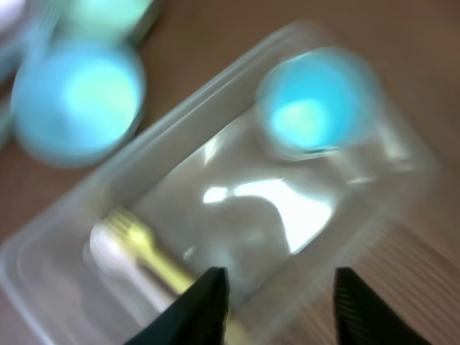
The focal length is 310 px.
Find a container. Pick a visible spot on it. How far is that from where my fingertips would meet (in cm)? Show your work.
Where the fingertips would meet: pixel (274, 285), depth ≈ 9.5 cm
Container: pixel (251, 212), depth ≈ 36.2 cm
Ahead = object depth - fingertip depth = 36.2 - 9.5 = 26.7 cm
Right of the fingertips ≈ -2.7 cm
Down from the fingertips ≈ 1.3 cm
Straight-line distance = √(ahead² + right² + down²) = √(26.7² + (-2.7)² + 1.3²) = 26.9 cm
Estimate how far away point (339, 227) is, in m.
0.368
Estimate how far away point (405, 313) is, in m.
0.359
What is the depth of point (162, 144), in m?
0.365
